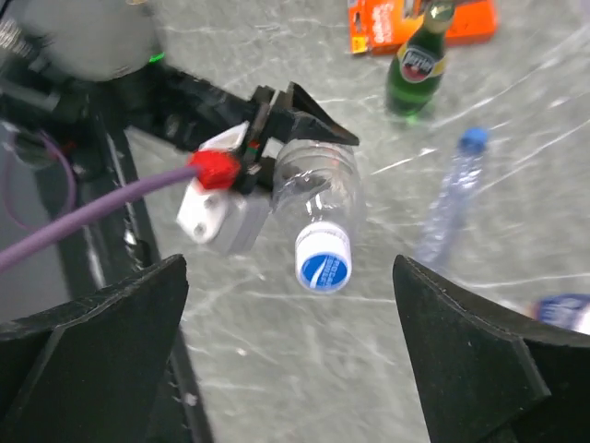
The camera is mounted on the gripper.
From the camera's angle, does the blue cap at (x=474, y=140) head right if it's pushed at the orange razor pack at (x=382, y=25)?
no
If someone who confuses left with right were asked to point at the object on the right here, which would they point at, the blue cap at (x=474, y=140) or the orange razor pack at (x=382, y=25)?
the orange razor pack
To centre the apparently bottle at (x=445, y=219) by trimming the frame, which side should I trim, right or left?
left
